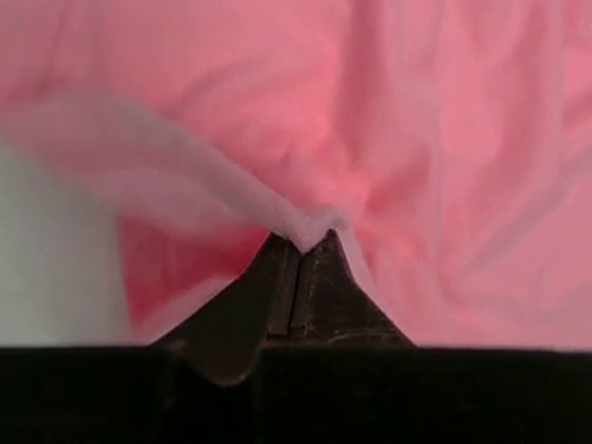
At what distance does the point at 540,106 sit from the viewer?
26.2 cm

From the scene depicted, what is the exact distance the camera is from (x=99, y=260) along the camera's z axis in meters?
0.247

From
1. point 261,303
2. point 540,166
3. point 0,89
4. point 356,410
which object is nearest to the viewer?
point 356,410

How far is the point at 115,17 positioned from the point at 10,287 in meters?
0.107

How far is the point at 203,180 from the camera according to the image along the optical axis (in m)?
0.235

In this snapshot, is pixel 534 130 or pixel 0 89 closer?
pixel 0 89

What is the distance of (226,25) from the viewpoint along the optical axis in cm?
22.2

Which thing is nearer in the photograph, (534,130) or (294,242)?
(294,242)

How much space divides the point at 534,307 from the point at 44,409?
30.7cm

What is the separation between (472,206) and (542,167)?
0.115 ft

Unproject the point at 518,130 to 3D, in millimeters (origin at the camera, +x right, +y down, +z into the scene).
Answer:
(96, -39, 267)

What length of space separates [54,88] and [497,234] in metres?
0.192

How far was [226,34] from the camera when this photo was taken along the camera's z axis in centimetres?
22.3

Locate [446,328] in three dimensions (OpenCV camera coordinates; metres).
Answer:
(0.071, 0.050, 0.300)

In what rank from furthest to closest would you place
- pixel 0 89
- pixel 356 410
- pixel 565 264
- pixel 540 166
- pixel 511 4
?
pixel 565 264
pixel 540 166
pixel 511 4
pixel 0 89
pixel 356 410

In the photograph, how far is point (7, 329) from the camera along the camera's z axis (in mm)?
249

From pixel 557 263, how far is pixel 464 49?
0.121 metres

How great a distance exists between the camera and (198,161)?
234mm

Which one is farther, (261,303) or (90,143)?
(90,143)

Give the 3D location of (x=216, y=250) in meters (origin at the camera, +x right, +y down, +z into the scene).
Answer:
(-0.029, 0.010, 0.242)

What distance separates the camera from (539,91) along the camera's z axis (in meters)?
0.260

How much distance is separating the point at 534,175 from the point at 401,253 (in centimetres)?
6.8

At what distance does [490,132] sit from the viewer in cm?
26.7
